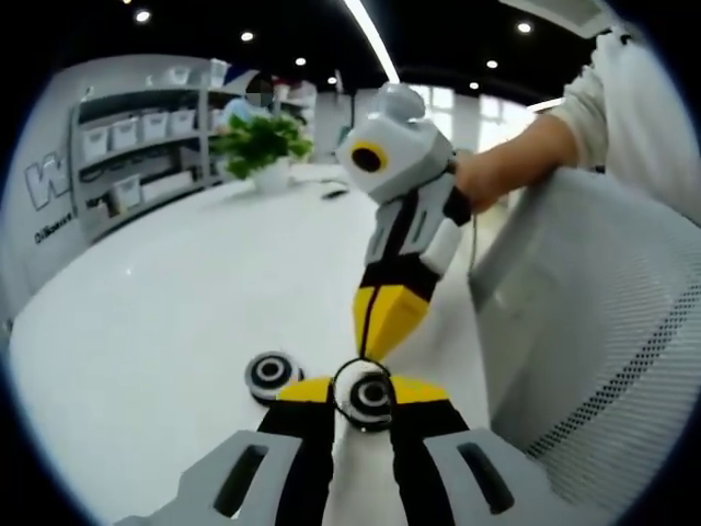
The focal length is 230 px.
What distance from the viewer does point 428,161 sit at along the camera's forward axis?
0.14 metres

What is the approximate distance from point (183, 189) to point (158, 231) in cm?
193.8

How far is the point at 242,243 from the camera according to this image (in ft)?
1.25

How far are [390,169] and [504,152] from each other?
143 millimetres

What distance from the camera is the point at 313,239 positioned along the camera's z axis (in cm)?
39.3

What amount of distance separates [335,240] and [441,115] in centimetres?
467.6

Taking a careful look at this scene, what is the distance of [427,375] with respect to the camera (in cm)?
16.5

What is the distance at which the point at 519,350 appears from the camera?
17.9 cm

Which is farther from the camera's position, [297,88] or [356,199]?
[297,88]

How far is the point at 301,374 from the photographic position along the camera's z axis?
0.16 metres

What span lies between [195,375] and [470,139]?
4.96 m

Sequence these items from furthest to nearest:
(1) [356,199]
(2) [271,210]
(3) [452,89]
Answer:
(3) [452,89] > (1) [356,199] > (2) [271,210]

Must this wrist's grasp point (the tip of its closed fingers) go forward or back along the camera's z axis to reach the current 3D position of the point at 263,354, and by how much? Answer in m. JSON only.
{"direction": "forward", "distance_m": 0.042}

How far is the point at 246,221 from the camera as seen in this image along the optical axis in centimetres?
49.3

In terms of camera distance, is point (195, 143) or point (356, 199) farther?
point (195, 143)

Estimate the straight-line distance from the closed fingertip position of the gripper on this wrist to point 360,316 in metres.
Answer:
0.04

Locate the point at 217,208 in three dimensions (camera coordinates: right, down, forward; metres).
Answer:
(-0.443, -0.193, 0.634)

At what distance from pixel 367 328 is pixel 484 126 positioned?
5023 mm

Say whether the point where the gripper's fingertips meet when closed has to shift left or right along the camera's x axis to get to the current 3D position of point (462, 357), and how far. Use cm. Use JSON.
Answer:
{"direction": "right", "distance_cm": 9.0}

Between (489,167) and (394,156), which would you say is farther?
(489,167)

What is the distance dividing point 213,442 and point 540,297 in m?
0.31

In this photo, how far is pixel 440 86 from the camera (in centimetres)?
328.9

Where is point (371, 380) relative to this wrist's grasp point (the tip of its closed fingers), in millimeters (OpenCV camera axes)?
(7, 16, 27)

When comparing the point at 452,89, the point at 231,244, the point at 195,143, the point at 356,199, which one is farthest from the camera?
the point at 452,89

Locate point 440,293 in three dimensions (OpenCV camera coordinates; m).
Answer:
(0.100, 0.028, 0.260)

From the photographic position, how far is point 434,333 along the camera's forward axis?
0.673 ft

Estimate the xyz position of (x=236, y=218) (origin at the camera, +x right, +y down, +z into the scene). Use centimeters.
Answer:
(-30.2, -12.7, 52.4)
